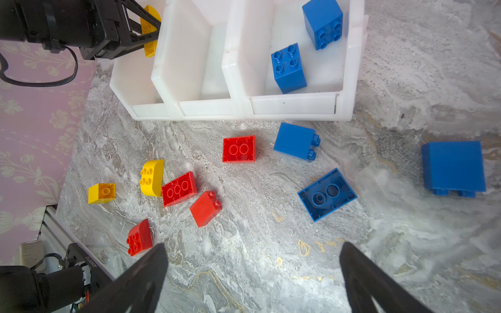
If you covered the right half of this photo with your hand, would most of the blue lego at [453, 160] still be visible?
no
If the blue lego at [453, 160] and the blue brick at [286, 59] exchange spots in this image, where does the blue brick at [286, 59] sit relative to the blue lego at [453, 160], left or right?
right
